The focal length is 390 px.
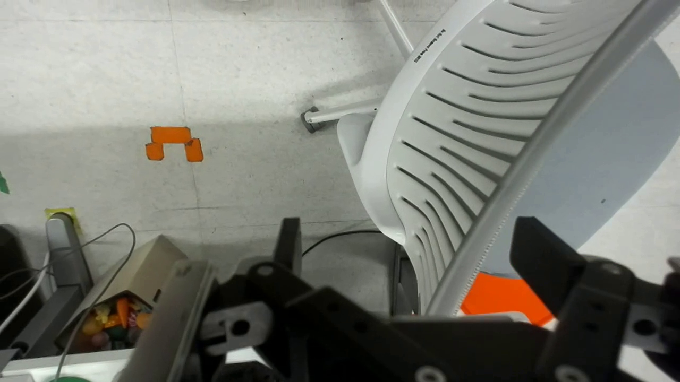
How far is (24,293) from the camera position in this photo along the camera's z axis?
112.2 cm

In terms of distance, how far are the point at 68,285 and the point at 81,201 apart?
0.889ft

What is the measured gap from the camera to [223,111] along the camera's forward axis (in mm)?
1103

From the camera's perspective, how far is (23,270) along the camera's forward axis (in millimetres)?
1148

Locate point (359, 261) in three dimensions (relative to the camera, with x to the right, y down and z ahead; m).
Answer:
(0.072, 0.246, 1.350)

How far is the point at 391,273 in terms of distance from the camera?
1383 mm

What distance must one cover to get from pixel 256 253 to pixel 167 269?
10.69 inches

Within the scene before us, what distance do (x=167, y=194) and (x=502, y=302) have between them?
4.107ft

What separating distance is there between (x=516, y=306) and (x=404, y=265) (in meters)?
0.564

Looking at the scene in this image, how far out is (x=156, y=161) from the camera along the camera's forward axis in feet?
3.727

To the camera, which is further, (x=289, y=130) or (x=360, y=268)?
(x=360, y=268)

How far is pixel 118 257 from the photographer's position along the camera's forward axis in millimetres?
1236

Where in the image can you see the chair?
(467, 138)

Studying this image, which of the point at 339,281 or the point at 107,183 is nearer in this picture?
the point at 107,183

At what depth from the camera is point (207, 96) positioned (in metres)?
1.083

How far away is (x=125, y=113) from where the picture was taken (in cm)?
107.6

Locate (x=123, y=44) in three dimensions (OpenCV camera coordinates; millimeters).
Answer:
(-559, -380, 1012)
